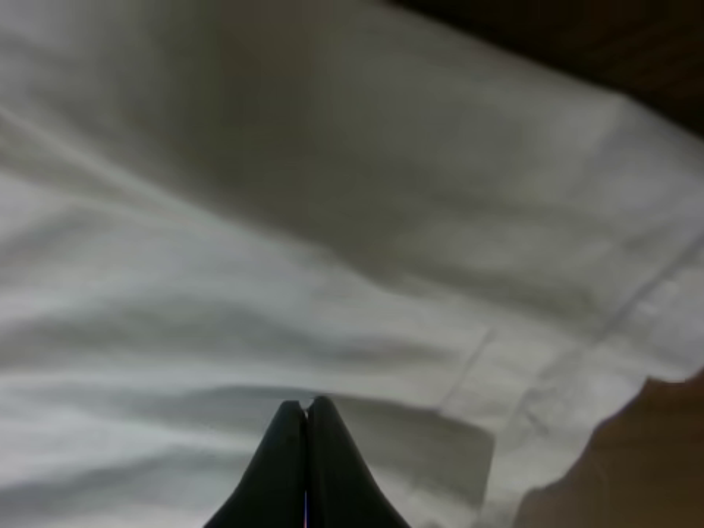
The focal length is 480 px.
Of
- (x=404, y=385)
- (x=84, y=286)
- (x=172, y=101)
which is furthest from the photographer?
(x=404, y=385)

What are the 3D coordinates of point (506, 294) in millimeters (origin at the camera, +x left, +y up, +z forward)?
(-39, -8, 125)

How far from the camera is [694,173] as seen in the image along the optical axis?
0.109 meters

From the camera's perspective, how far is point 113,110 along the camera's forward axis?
0.095m

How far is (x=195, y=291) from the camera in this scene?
0.120 meters

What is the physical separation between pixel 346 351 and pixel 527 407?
58 mm

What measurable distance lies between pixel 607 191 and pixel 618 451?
0.094 m

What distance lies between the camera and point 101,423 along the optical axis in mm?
142

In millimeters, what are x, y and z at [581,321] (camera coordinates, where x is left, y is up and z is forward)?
(-59, -15, 130)

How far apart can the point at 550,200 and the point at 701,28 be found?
0.039 metres

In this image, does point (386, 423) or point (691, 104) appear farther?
point (386, 423)

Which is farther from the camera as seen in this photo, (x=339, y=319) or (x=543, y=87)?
(x=339, y=319)

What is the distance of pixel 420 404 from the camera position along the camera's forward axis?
0.145m

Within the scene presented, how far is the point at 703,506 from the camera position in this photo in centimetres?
17.5

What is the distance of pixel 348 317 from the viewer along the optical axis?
0.415 feet

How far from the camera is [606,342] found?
0.134m

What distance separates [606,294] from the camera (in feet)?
0.412

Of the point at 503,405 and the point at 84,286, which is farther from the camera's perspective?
the point at 503,405

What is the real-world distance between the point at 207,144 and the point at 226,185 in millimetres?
10

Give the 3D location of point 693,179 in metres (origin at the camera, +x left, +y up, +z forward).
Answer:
(-0.073, 0.018, 0.110)

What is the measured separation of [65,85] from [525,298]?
4.61 inches

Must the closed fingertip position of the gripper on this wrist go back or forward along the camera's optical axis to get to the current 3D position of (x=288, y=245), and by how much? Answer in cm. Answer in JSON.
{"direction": "forward", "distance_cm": 2.0}

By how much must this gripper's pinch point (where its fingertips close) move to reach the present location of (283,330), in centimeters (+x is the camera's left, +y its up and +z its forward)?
(0.9, 1.6, 3.3)

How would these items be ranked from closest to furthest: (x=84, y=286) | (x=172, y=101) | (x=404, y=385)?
1. (x=172, y=101)
2. (x=84, y=286)
3. (x=404, y=385)

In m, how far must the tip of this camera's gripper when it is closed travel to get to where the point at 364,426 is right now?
0.058

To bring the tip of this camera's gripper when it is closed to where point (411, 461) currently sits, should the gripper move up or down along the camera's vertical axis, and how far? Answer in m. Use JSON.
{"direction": "down", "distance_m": 0.030}

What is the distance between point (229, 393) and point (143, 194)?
0.065 meters
